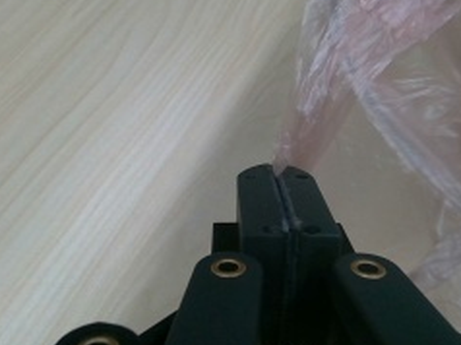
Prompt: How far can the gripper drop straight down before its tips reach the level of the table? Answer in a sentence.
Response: The drop is 129 millimetres.

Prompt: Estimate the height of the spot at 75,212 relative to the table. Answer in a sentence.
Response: Its height is 0 millimetres.

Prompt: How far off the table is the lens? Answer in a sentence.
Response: It's 232 millimetres up.

